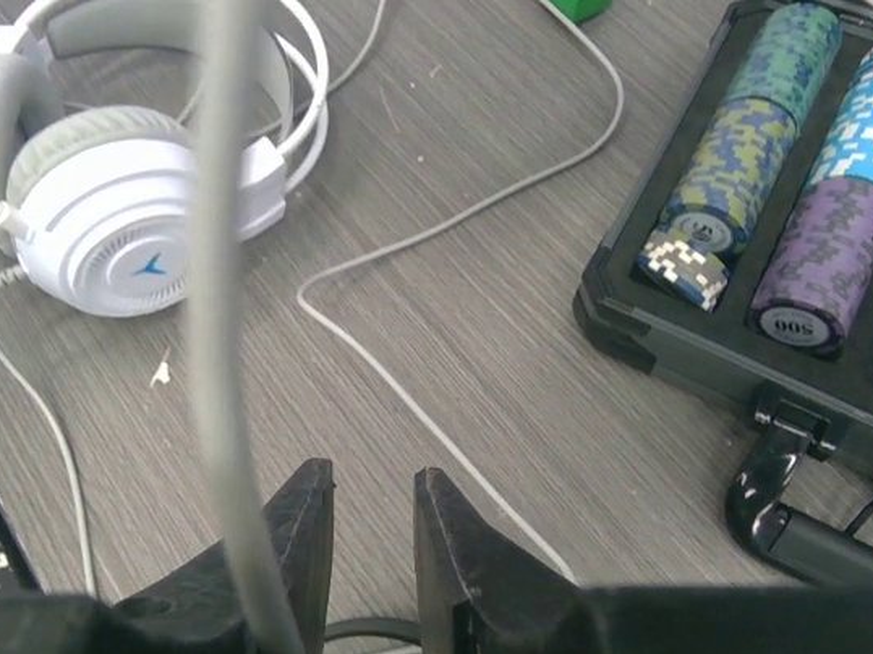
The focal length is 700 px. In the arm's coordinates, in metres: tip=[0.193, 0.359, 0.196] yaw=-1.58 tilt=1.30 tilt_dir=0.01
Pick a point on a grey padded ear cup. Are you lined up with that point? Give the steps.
Grey padded ear cup: at (93, 128)
Going straight down, the gripper lands at: (397, 604)
Error right in the picture ≈ -0.123 m
Error up in the picture ≈ 0.179 m
Picture right, in the arm's axes = (cos(yaw), sin(yaw)) = (cos(-1.58), sin(-1.58)) = (-0.009, -1.000)
Picture up, in the arm's axes = (-sin(yaw), cos(yaw)) = (1.000, -0.009)
Move = error right × picture right + error up × picture up = -0.123 × (-0.009, -1.000) + 0.179 × (1.000, -0.009) = (0.180, 0.121) m
New position = tip + move = (0.193, 0.359) + (0.180, 0.121) = (0.373, 0.480) m
Length of the move = √(0.180² + 0.121²) = 0.217 m
Lined up (within 0.02 m)? 0.217 ≥ 0.02, so no
